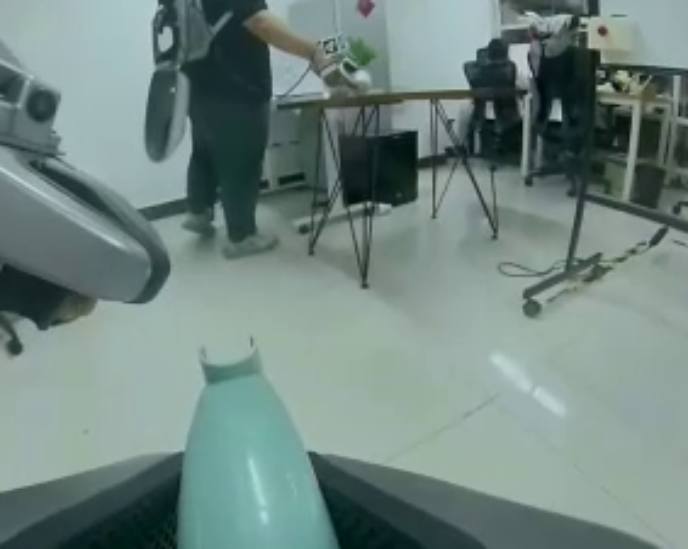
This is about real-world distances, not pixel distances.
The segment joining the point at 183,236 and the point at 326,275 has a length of 1.5 metres.
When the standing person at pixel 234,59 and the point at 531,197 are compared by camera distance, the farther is the point at 531,197.
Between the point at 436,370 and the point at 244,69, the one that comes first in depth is the point at 436,370.
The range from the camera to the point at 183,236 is 2.9 metres.
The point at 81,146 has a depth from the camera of 2.7 metres.
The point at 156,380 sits 1.4 metres from the camera.
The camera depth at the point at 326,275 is 2.2 metres.
